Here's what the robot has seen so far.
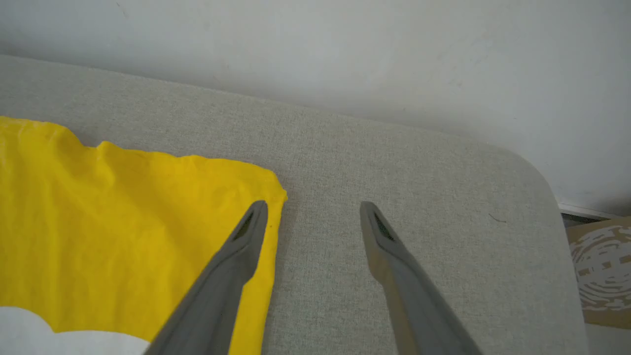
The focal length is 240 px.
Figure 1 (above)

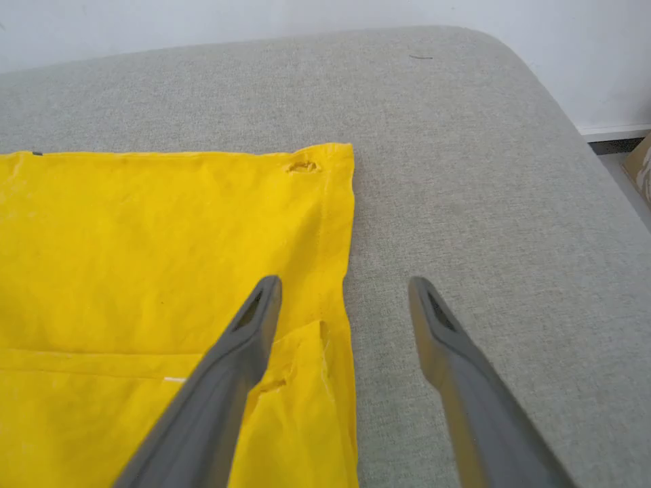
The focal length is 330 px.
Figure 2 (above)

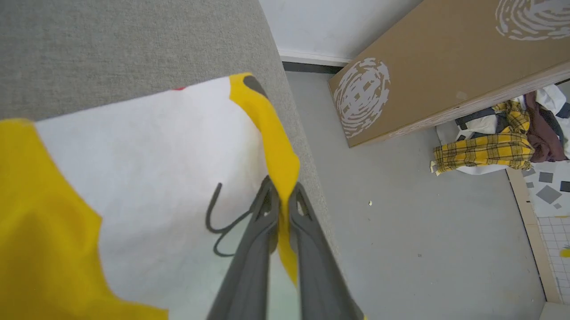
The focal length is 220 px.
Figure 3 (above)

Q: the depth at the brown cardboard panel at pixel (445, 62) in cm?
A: 45.1 centimetres or so.
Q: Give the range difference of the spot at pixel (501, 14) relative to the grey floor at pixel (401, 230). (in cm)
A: Estimated -34.9 centimetres.
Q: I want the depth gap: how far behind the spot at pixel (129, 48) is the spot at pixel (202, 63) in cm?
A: Roughly 2.5 centimetres.
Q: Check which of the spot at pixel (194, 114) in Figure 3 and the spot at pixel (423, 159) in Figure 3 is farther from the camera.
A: Probably the spot at pixel (423, 159) in Figure 3.
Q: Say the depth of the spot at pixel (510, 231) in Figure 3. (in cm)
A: Somewhere near 104.6 centimetres.
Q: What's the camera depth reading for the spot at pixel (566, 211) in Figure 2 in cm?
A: Around 20.4 centimetres.
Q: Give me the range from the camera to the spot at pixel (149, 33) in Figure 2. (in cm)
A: Close to 42.3 centimetres.
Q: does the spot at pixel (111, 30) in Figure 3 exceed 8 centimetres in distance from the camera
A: Yes.
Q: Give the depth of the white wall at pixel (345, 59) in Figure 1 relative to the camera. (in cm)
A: Around 31.2 centimetres.
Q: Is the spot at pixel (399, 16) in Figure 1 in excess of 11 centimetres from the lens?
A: Yes.
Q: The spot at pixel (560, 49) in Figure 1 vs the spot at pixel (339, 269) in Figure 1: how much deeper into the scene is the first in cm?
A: It's 5.4 centimetres deeper.
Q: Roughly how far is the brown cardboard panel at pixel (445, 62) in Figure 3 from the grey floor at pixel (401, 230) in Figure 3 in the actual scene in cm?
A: That's roughly 51.5 centimetres.
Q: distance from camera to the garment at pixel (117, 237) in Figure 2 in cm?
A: Roughly 19.2 centimetres from the viewpoint.
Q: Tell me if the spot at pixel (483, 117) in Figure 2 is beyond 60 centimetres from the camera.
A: No.
